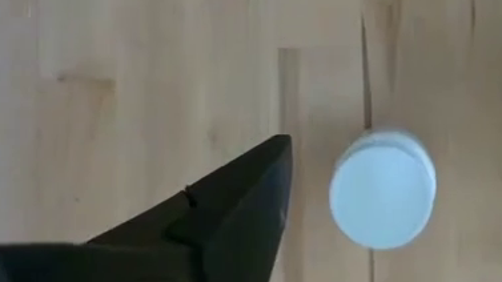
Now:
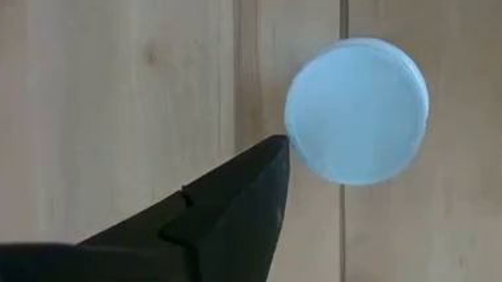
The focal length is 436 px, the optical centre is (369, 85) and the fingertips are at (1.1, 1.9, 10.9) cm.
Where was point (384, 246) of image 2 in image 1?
out of view
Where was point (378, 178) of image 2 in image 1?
[399, 243]
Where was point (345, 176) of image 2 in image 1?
[374, 244]
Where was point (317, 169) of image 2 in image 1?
[349, 234]
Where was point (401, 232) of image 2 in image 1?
out of view
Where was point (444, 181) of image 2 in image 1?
[454, 238]
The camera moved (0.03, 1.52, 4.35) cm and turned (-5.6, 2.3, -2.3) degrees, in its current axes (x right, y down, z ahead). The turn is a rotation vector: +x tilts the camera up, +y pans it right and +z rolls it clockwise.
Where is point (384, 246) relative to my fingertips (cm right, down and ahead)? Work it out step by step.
Same point in image 1: out of view, so can't triangulate
Estimated depth ≈ 17.9 cm
Right of the camera = (x − centre x) × depth ÷ focal length = (384 − 369) × 17.9 ÷ 436 = 0.6 cm
Down from the camera = (y − centre y) × depth ÷ focal length = (246 − 85) × 17.9 ÷ 436 = 6.6 cm
From the fingertips = (right, down, depth) − fingertips = (0.6, 6.6, 17.9) − (1.1, 1.9, 10.9) = (-0.5, 4.7, 7.0) cm
If I closed now, would that point be between the fingertips? no
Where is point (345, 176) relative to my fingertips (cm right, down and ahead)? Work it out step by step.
Same point in image 1: (374, 244)
Lens distortion: small, but there's too little parallax to triangulate reliably
Estimated depth ≈ 10.9 cm
Right of the camera = (x − centre x) × depth ÷ focal length = (345 − 369) × 10.9 ÷ 436 = -0.6 cm
Down from the camera = (y − centre y) × depth ÷ focal length = (176 − 85) × 10.9 ÷ 436 = 2.3 cm
From the fingertips = (right, down, depth) − fingertips = (-0.6, 2.3, 10.9) − (1.1, 1.9, 10.9) = (-1.7, 0.4, 0.0) cm
If I closed now, would that point be between the fingertips? yes
